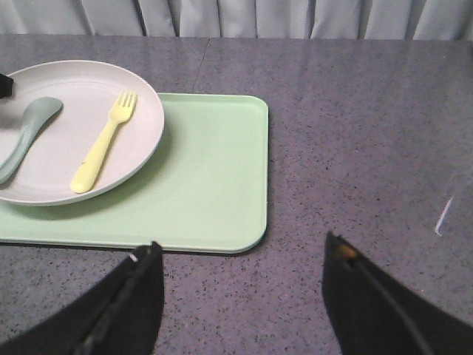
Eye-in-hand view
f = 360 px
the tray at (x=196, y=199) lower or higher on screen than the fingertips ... Higher.
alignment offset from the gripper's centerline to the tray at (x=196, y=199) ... Left: 0.046 metres, then down: 0.096 metres.
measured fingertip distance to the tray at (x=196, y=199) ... 0.277 metres.
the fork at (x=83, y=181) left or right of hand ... Left.
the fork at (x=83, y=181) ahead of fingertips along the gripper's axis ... 0.278 metres.
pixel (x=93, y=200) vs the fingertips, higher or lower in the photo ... Higher.
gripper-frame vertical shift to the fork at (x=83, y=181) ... Down: 0.085 metres.
